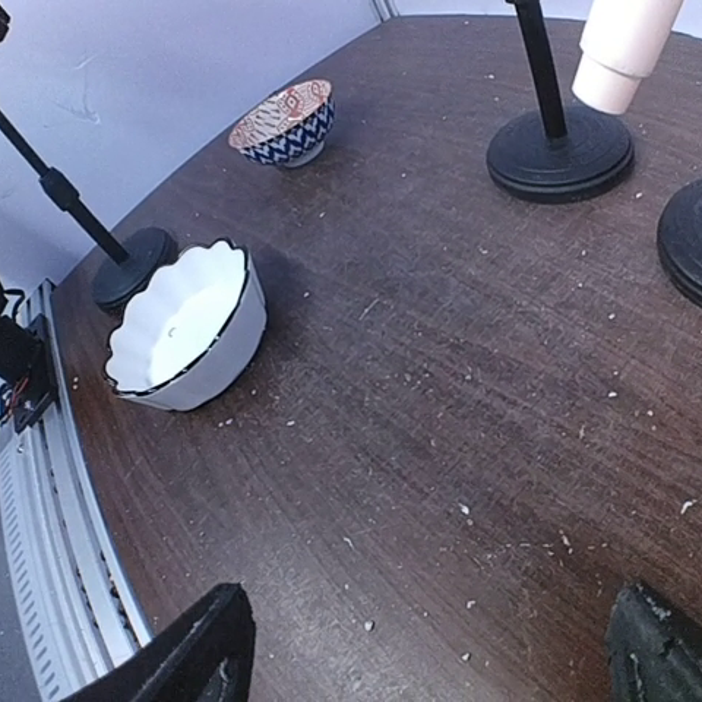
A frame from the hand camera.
### Would turning the camera right swing it away from or toward the stand near <555, 154>? Format: JSON
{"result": "toward"}

### Would the part of the stand near <555, 154> survive a crop that discards the left half of the image? Format: JSON
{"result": "yes"}

